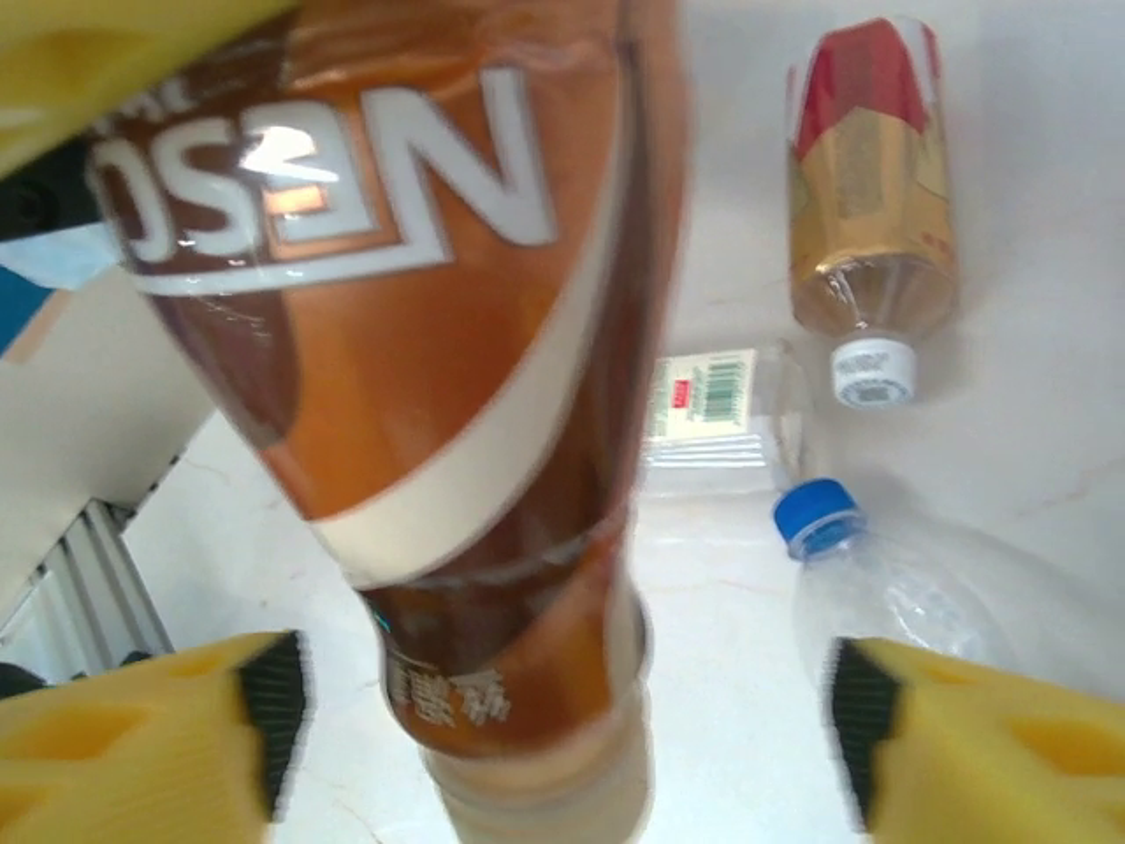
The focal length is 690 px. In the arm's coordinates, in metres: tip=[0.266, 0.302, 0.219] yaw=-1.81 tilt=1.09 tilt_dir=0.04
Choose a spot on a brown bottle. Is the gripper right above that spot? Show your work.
Brown bottle: pixel (442, 352)
Where the gripper would land: (568, 669)
Gap right in the image ≈ 0.015 m, ignoring height (the point only appears left of the landing spot because of the viewpoint)
Gap up in the image ≈ 0.014 m
Image right, in the arm's axes = (cos(yaw), sin(yaw)) = (cos(-1.81), sin(-1.81)) = (-0.237, -0.972)
Image up, in the arm's axes = (-sin(yaw), cos(yaw)) = (0.972, -0.237)
Move = gap right * image right + gap up * image up = 0.015 * (-0.237, -0.972) + 0.014 * (0.972, -0.237) = (0.010, -0.018) m
Target = tip + move = (0.266, 0.302) + (0.010, -0.018) = (0.276, 0.284) m
Length of the move = sqrt(0.010^2 + (-0.018)^2) = 0.021 m
Lined up (within 0.02 m)? 0.021 >= 0.02, so no
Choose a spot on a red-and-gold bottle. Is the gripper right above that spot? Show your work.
Red-and-gold bottle: pixel (870, 176)
Where the gripper would land: (568, 669)
Gap right in the image ≈ 0.067 m
Gap up in the image ≈ 0.212 m
Image right, in the arm's axes = (cos(yaw), sin(yaw)) = (cos(-1.81), sin(-1.81)) = (-0.237, -0.972)
Image up, in the arm's axes = (-sin(yaw), cos(yaw)) = (0.972, -0.237)
Move = gap right * image right + gap up * image up = 0.067 * (-0.237, -0.972) + 0.212 * (0.972, -0.237) = (0.190, -0.115) m
Target = tip + move = (0.266, 0.302) + (0.190, -0.115) = (0.456, 0.187) m
Length of the move = sqrt(0.190^2 + (-0.115)^2) = 0.222 m
Lined up (within 0.02 m)? 0.222 >= 0.02, so no
